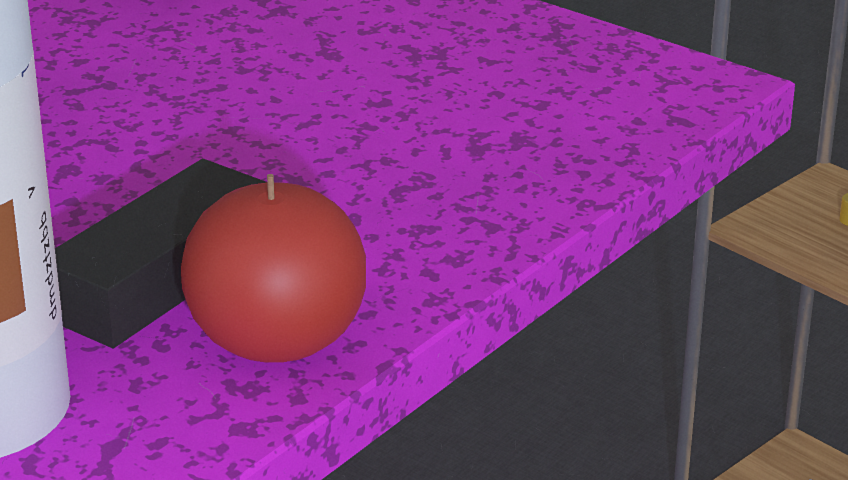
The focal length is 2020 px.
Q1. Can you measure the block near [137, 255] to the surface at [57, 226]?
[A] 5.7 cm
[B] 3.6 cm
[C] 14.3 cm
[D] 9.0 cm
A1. D

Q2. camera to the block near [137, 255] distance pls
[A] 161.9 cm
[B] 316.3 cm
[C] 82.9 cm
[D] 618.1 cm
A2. C

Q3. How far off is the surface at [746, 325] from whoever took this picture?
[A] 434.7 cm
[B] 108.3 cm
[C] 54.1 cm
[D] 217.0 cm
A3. D

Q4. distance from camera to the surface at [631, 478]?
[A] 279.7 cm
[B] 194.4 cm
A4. B

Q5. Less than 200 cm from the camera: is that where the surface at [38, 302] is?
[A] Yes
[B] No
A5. A

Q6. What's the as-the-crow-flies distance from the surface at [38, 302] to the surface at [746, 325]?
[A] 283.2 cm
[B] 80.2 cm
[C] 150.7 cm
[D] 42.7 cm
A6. C

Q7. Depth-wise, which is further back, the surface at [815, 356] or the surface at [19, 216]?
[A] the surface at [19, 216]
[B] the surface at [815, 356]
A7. B

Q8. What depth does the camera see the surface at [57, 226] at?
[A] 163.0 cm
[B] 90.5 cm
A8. B

